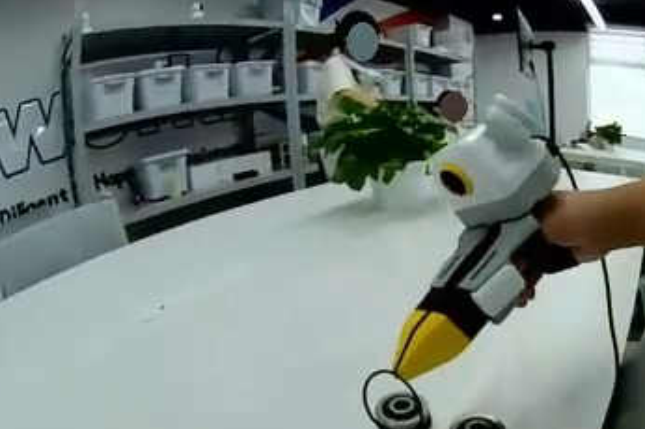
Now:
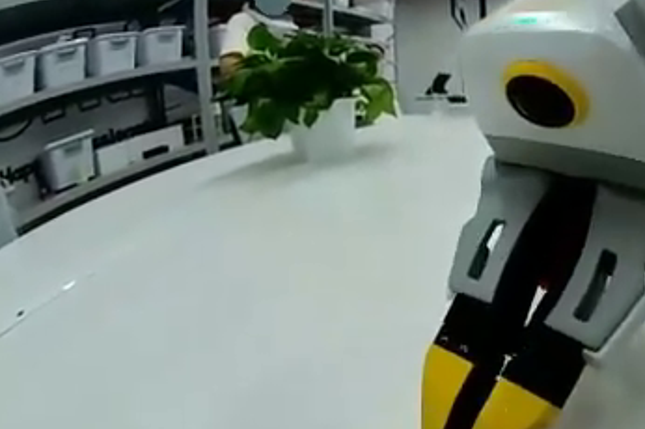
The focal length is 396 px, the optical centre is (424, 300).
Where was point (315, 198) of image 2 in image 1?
[387, 248]
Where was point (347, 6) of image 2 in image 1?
[428, 46]
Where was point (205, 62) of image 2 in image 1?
[294, 96]
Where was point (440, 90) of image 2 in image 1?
hidden
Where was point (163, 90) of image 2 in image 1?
[253, 117]
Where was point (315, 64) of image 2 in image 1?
[392, 134]
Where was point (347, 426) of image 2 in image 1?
[383, 383]
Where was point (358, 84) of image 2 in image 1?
[428, 149]
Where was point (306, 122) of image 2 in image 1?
[384, 179]
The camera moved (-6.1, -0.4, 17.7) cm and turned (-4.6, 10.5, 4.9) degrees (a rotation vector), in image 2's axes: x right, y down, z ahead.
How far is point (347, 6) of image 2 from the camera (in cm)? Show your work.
In image 1: (428, 46)
Lens distortion: too large to triangulate
Depth by eye ≈ 297.4 cm
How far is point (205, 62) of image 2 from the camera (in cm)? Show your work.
In image 1: (294, 96)
Lens distortion: too large to triangulate
Depth by eye ≈ 181.9 cm
